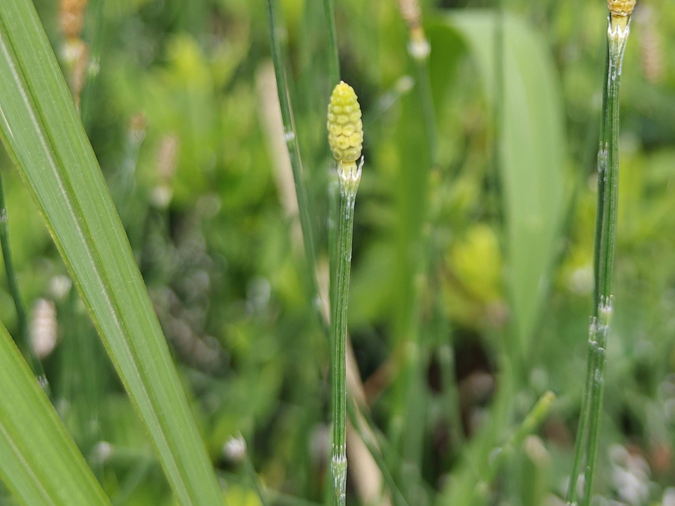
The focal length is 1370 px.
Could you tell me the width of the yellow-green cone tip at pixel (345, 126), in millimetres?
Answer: Around 5 mm across.
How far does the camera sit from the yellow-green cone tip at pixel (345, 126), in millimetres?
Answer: Approximately 188 mm.
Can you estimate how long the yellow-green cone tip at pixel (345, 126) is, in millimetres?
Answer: I'd put the yellow-green cone tip at pixel (345, 126) at 12 mm.
